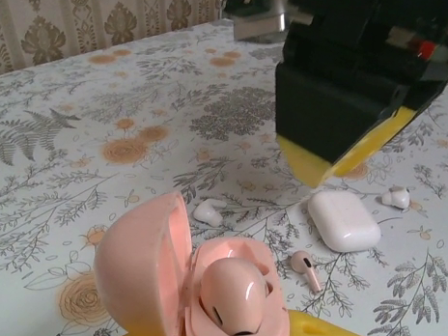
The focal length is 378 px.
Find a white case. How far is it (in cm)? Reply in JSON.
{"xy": [344, 220], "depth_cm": 27.6}
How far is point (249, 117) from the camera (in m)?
0.443
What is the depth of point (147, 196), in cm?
31.8
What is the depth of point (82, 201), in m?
0.309
